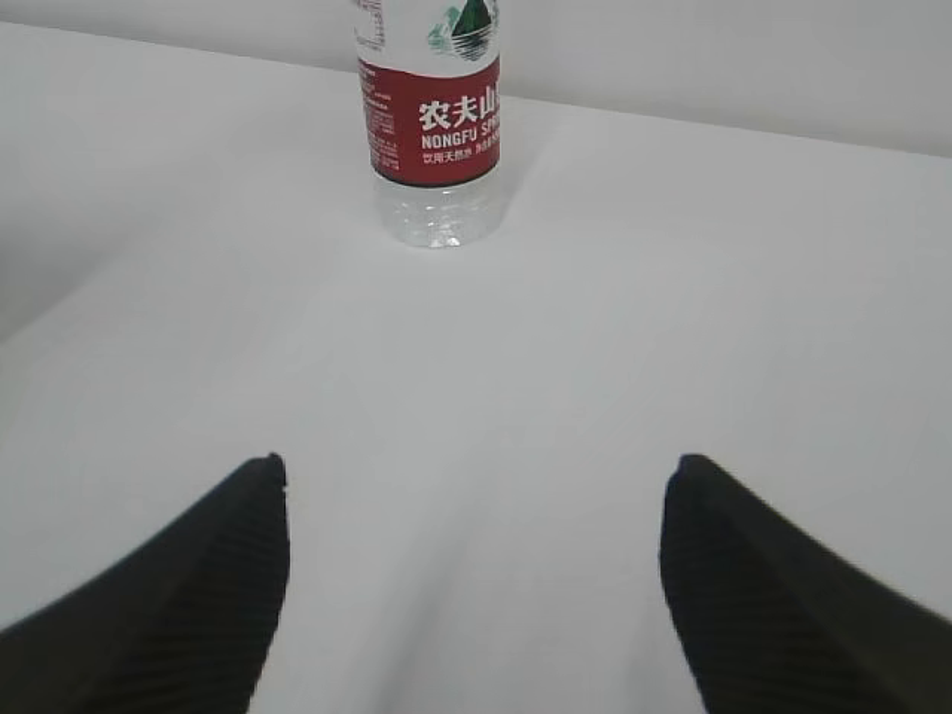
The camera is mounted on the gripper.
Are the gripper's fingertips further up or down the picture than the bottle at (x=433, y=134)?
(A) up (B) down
(B)

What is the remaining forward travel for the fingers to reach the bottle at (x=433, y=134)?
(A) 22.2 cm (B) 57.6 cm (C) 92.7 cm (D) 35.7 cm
(A)

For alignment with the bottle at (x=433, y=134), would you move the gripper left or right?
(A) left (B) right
(A)

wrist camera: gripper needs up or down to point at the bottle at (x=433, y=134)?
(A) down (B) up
(B)

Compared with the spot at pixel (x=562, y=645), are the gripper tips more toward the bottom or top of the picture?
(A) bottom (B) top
(B)

